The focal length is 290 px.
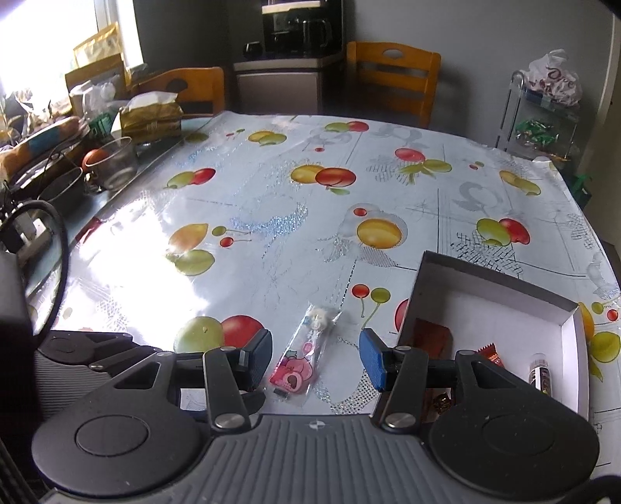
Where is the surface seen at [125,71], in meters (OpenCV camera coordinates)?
(-0.674, -0.689, 0.671)

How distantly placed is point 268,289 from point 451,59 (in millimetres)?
1384

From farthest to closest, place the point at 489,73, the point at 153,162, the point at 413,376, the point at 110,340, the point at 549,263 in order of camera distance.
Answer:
the point at 489,73 → the point at 153,162 → the point at 549,263 → the point at 110,340 → the point at 413,376

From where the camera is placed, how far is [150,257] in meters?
0.34

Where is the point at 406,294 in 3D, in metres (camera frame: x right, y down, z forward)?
(0.091, 0.028, 0.284)

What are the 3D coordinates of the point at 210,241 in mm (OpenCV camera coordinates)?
(-135, -32, 349)

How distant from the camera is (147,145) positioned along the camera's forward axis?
591mm

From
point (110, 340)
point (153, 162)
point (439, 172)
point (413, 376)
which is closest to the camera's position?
point (413, 376)

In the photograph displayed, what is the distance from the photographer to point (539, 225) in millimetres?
351

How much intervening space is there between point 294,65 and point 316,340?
115.0 centimetres

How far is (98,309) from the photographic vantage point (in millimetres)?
279

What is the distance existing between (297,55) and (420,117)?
2.052 ft

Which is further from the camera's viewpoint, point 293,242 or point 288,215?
point 288,215

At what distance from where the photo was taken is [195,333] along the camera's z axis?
0.862 ft

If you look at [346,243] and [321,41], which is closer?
[346,243]

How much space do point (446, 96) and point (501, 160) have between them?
0.92 meters

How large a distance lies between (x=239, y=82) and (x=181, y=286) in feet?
3.80

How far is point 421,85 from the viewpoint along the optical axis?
3.467ft

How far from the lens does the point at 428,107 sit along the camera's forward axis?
1.11 meters

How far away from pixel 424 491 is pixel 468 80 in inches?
59.99

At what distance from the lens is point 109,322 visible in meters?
0.27

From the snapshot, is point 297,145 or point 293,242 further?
point 297,145

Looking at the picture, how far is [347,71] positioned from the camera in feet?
3.72
